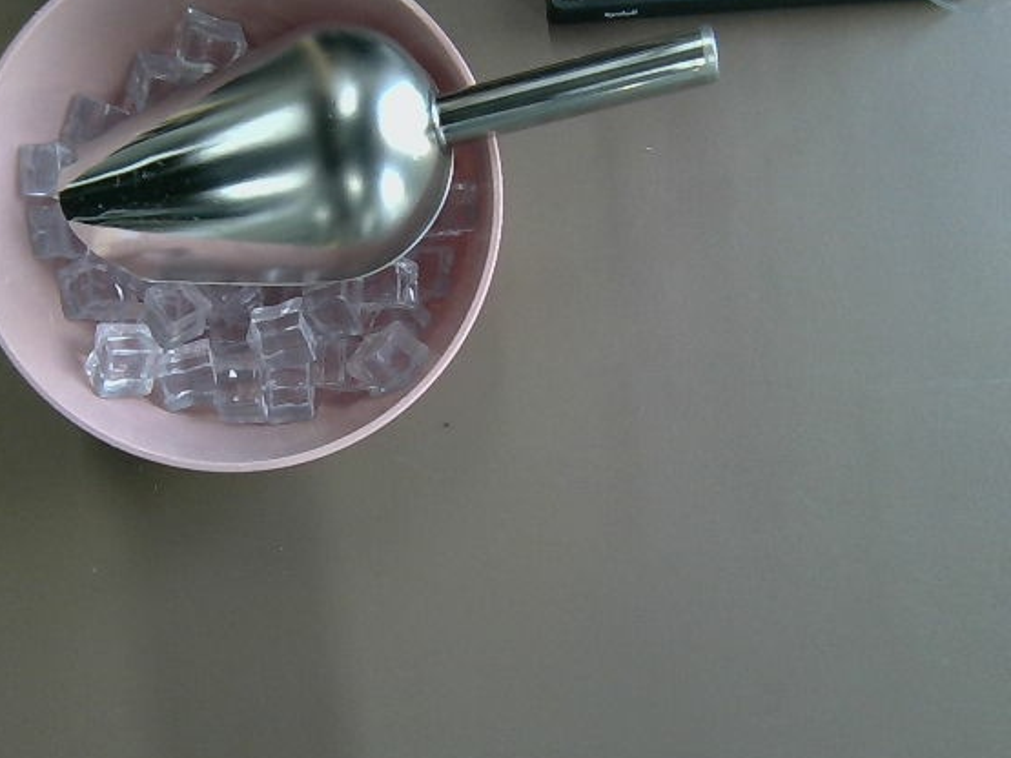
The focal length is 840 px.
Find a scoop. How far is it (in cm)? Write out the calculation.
Position in the image: (292, 168)
Edge pixels: (338, 27), (436, 216)
Size in the image = √((436 − 338)² + (216 − 27)²) = 213 px
Physical size ≈ 7.4 cm
Distance = focal length × physical size / size in the image = 840 × 7.4 / 213 = 29.2 cm
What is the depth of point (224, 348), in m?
0.350
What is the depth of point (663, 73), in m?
0.280
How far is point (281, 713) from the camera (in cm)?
40.4
